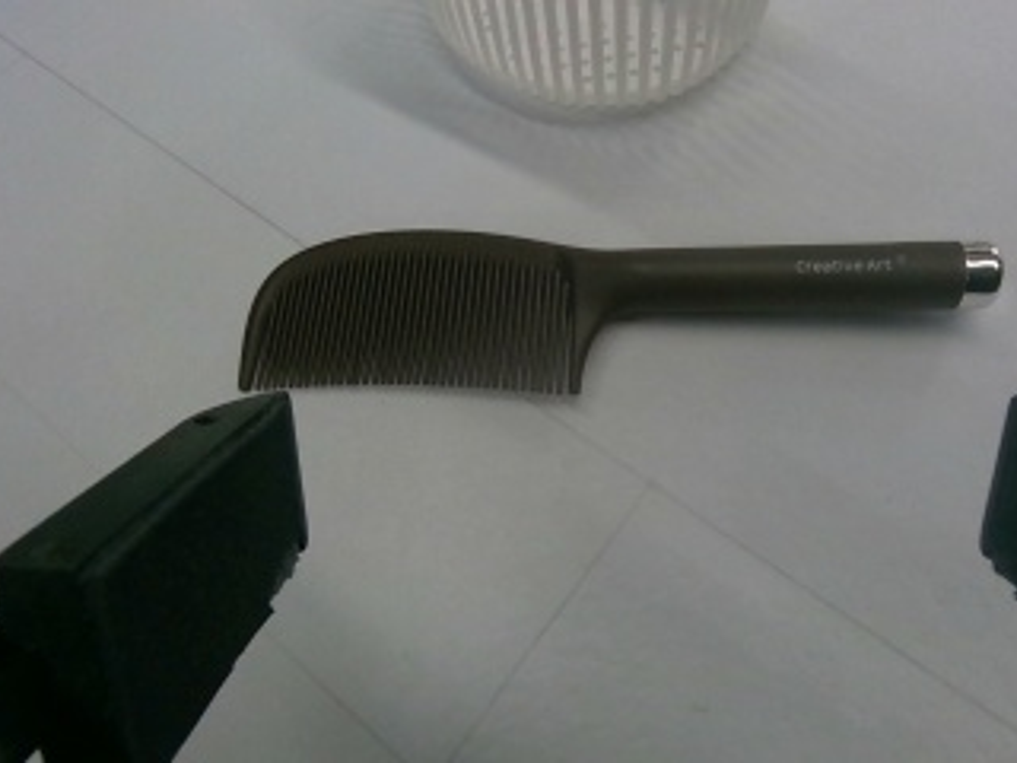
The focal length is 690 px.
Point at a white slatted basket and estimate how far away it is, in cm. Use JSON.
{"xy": [605, 49], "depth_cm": 20.9}
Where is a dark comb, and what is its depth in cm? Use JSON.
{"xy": [541, 294], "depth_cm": 20.4}
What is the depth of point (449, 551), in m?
0.187
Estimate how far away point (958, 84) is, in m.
0.231
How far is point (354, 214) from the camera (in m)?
0.233
